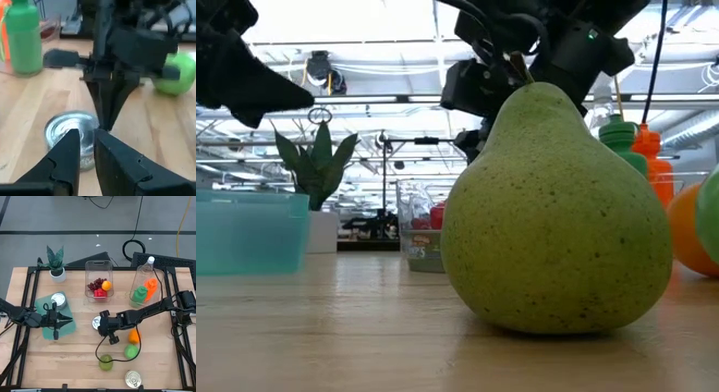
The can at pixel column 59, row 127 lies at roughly 30.7 cm from the camera.
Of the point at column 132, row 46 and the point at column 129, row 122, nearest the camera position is the point at column 132, row 46.
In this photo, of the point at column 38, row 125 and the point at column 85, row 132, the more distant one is the point at column 38, row 125.
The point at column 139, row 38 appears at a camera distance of 22.2 cm.
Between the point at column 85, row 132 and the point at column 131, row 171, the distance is 23.6 cm.
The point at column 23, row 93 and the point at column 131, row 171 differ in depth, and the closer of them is the point at column 131, row 171.
